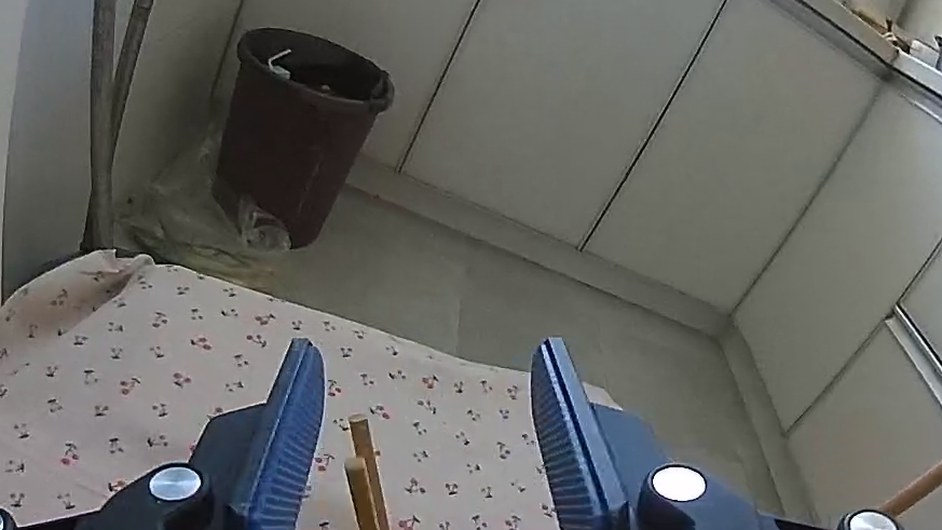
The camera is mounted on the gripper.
Suppose the photo fades out column by column, beginning on the left. Is the cherry-print cloth at (98,375) gone before the middle of the picture? Answer: yes
If this photo were flipped top to bottom, which half would the part of the cherry-print cloth at (98,375) appear in, left or right? Answer: left
